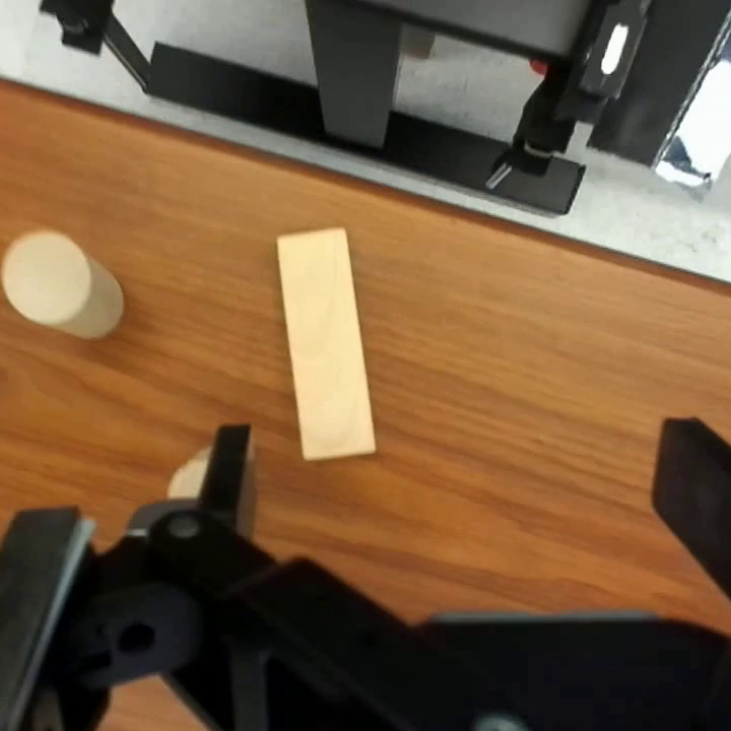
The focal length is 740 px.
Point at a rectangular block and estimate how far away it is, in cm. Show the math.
Location: (321, 316)
Opposite edges: (311, 233), (340, 456)
Size in pixels = √((340 − 311)² + (456 − 233)²) = 225 px
Actual size ≈ 9.6 cm
Depth = focal length × actual size / size in pixels = 740 × 9.6 / 225 = 31.6 cm
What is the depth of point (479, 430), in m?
0.322
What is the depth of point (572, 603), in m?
0.326
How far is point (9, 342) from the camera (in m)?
0.325
